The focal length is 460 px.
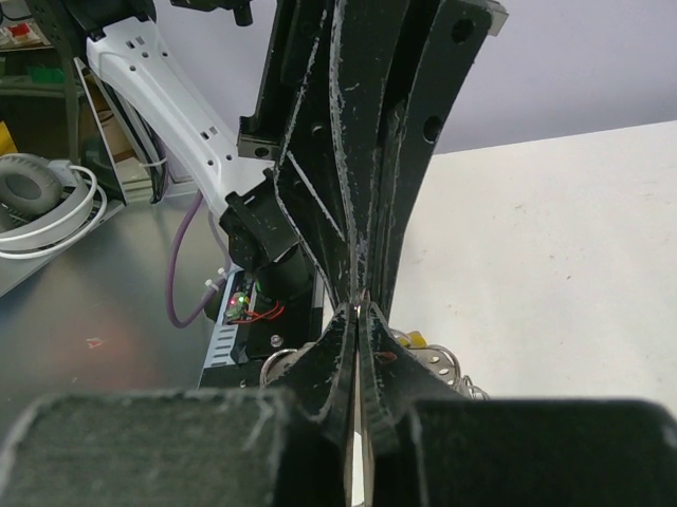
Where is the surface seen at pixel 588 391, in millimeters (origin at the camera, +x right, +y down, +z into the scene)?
(218, 120, 383)

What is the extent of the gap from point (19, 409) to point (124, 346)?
11.6 centimetres

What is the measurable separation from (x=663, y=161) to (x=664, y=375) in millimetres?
346

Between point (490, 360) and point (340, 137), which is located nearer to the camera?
point (340, 137)

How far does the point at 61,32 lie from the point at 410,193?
0.408 m

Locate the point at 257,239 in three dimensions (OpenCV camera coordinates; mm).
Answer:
(-80, -14, 459)

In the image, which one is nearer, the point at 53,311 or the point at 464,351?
the point at 464,351

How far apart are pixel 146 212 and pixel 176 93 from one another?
35.7cm

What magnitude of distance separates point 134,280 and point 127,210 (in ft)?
0.623

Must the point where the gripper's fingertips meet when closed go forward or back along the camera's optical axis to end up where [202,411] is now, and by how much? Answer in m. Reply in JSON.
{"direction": "back", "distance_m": 0.116}

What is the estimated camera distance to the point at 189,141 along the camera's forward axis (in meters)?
0.440

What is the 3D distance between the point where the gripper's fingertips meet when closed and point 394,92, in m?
0.076

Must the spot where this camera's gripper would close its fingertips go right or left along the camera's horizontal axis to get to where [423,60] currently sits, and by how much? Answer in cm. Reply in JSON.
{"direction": "right", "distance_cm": 2.2}

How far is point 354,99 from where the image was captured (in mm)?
150

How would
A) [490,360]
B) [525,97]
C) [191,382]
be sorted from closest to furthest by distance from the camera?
1. [490,360]
2. [191,382]
3. [525,97]

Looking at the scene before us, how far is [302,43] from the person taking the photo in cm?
16.2

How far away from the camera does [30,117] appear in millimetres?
782

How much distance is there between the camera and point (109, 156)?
27.92 inches

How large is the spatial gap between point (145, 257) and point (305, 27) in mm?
572

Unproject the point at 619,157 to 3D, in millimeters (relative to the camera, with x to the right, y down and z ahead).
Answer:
(390, -133, 610)

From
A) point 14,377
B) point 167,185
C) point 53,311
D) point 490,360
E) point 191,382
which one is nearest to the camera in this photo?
point 490,360

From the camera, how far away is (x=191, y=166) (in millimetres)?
452

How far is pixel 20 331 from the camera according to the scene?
595 millimetres

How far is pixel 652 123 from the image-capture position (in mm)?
712

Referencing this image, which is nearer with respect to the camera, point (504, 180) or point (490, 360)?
point (490, 360)

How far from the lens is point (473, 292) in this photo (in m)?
0.491

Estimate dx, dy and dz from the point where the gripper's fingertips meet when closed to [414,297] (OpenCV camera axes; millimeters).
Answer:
(78, 30, 354)
